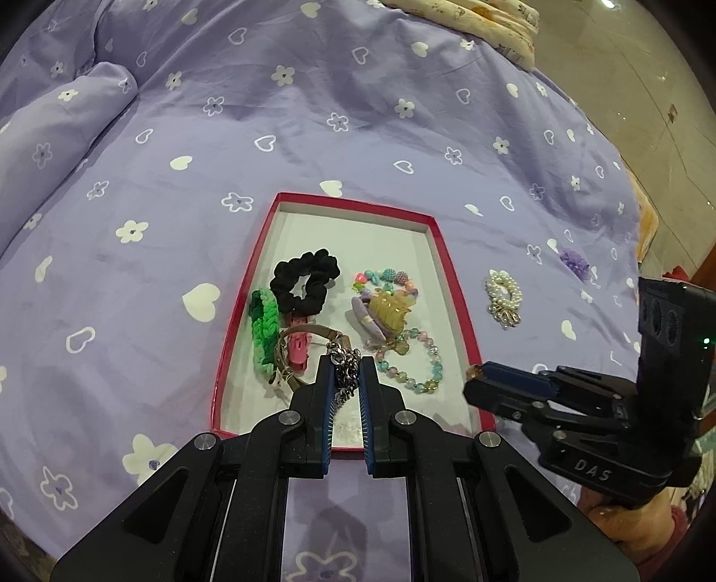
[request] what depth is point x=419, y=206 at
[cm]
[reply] 40.2 centimeters.
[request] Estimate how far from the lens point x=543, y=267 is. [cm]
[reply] 40.0 centimeters.
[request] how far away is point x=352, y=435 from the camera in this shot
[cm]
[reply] 19.1 centimeters.
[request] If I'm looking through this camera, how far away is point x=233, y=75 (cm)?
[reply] 35.8 centimeters.
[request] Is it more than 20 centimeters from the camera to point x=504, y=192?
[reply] Yep.
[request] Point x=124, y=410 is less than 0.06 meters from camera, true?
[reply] Nope.
